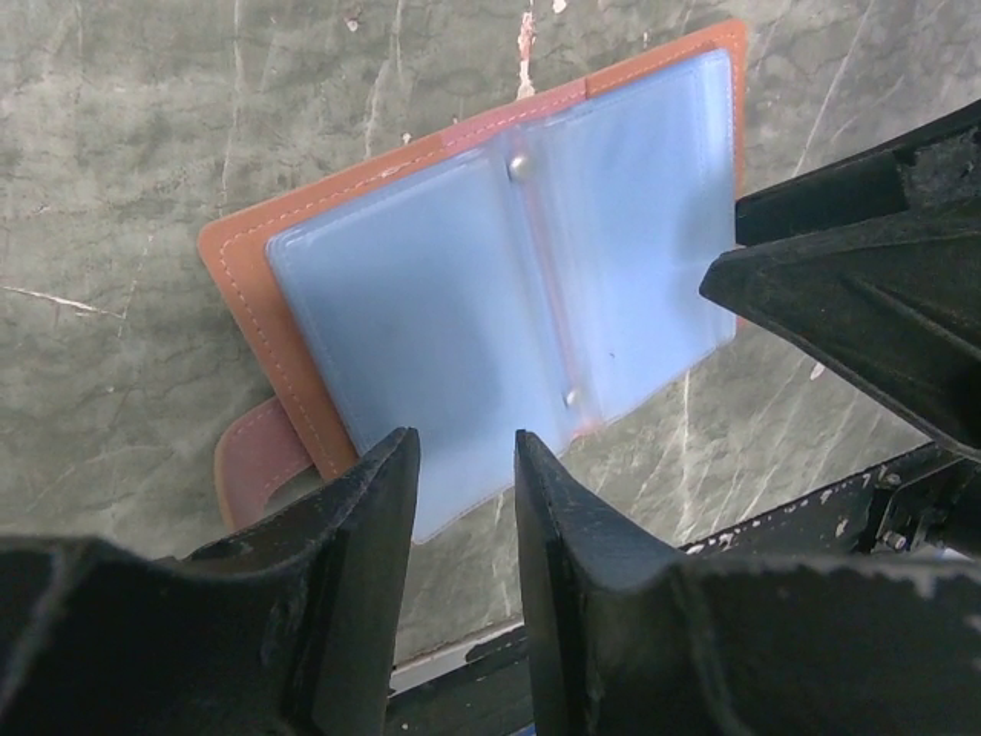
Along the line the hand is pointing, how far ahead of the fingertips does the card holder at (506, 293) lie?
[a] 0.02 meters
[b] 0.03 meters
b
